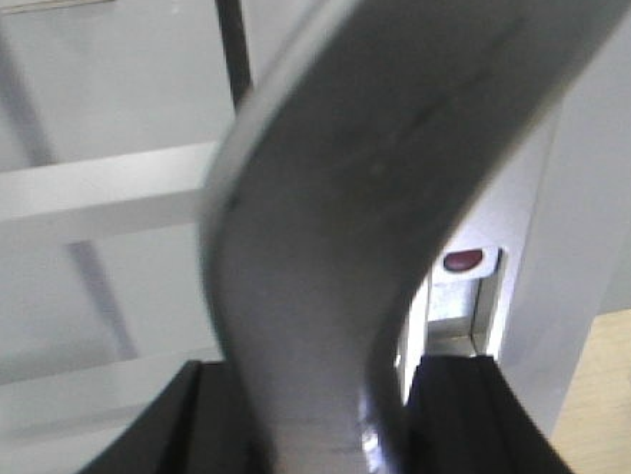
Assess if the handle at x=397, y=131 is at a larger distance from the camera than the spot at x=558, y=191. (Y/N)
N
